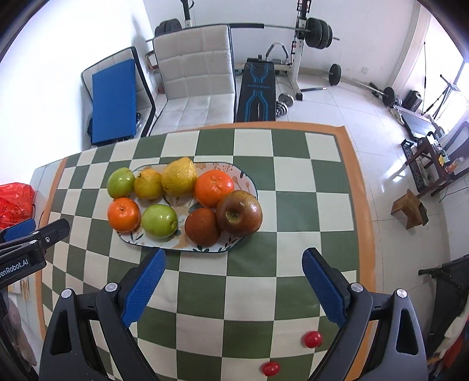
<question>Would the dark red apple have to move rightward in the image to sit directly above or below the yellow citrus?
Options: yes | no</question>
<answer>no</answer>
<question>To pass between the dark red apple and the yellow citrus without going around either, which side of the dark red apple should the fingers skim past, right or left?
Options: right | left</question>
<answer>left</answer>
<question>Suppose the picture is rotated 270 degrees clockwise. Is the oval patterned plate located at x=147, y=241 then in the top or bottom half?
Options: top | bottom</question>
<answer>bottom</answer>
